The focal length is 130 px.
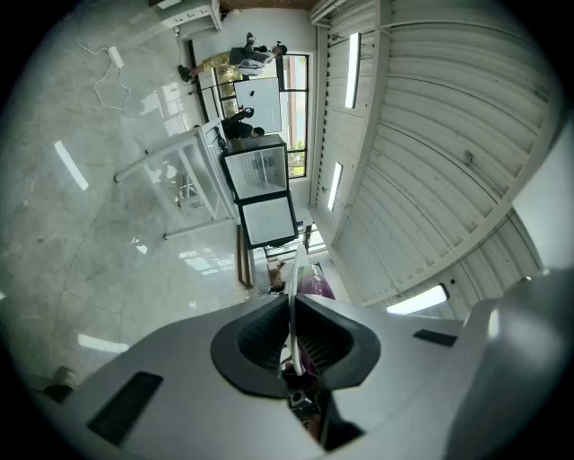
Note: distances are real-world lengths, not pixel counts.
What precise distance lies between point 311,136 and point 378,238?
123.84 inches

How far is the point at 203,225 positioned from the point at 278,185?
2.498 feet

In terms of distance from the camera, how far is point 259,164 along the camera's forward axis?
112.7 cm

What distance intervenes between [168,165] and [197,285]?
144.4 centimetres

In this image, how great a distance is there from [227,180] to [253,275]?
10.982 ft

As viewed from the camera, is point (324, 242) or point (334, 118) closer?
point (334, 118)

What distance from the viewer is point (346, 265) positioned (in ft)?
12.004

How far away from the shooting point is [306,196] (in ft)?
15.790

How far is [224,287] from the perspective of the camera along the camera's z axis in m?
2.095

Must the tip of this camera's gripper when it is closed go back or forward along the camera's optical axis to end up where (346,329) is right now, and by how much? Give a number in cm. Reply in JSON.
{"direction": "back", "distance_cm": 5.6}

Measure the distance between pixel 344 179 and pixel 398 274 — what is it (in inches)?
88.83

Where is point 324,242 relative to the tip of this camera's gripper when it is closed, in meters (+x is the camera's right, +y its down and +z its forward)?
(1.135, 0.417, 4.120)

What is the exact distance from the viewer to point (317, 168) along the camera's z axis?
406.0 cm

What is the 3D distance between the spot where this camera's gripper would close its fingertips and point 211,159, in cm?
89.8

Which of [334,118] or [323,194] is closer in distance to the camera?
[334,118]

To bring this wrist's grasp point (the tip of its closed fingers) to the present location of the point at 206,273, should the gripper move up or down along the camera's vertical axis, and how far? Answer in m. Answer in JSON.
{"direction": "down", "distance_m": 0.592}

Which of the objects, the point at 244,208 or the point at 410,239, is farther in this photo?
the point at 410,239

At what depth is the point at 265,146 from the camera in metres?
0.841

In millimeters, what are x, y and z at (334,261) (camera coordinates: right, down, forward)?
(1384, 1027, 3845)

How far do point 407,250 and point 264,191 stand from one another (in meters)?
2.146

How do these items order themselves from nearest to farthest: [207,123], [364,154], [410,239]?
[207,123] → [410,239] → [364,154]

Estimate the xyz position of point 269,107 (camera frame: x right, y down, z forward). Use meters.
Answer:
(-0.412, -2.607, 2.355)

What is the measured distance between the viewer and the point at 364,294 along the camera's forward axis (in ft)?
9.543

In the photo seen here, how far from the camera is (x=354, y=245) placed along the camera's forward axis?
3.098 metres

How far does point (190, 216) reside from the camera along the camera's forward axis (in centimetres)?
155.9

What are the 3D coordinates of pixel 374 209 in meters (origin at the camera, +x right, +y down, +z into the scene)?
(1.571, -0.323, 2.225)

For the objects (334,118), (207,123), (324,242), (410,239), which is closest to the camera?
(207,123)
